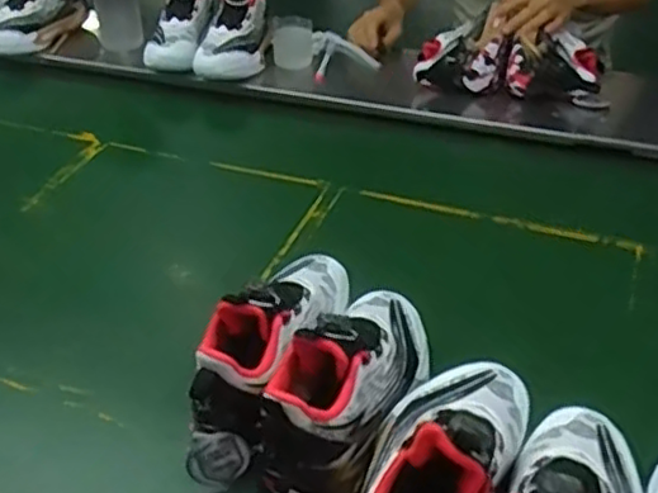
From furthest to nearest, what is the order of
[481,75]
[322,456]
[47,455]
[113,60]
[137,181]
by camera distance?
[113,60]
[481,75]
[137,181]
[47,455]
[322,456]

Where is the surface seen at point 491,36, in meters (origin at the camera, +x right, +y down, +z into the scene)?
(0.235, -0.307, 1.153)

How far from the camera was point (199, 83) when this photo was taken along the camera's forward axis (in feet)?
4.002

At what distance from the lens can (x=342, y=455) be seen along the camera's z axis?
2.016 feet

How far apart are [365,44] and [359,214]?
0.435 meters

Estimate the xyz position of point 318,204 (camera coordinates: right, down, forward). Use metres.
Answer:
(-0.013, -0.054, 1.002)

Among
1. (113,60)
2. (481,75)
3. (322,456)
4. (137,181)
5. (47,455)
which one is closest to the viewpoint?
(322,456)

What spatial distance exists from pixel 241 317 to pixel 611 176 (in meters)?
0.607

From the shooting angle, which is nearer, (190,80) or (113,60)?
(190,80)

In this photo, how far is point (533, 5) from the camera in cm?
116.5

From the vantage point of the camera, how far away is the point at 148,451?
0.674 m

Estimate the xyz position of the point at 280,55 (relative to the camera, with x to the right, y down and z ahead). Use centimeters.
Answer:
(-8.1, -32.0, 129.2)

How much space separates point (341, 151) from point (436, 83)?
0.172 meters

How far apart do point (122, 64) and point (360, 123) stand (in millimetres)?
480

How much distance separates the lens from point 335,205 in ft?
3.267

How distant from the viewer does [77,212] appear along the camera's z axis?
3.333ft

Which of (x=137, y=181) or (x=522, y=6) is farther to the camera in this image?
(x=522, y=6)

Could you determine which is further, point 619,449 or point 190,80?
point 190,80

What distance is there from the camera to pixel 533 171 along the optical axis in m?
1.101

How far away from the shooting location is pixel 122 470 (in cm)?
65.9

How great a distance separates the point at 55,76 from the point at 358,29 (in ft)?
1.825

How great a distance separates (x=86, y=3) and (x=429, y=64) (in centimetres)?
66.5

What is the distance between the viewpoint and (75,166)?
3.570ft
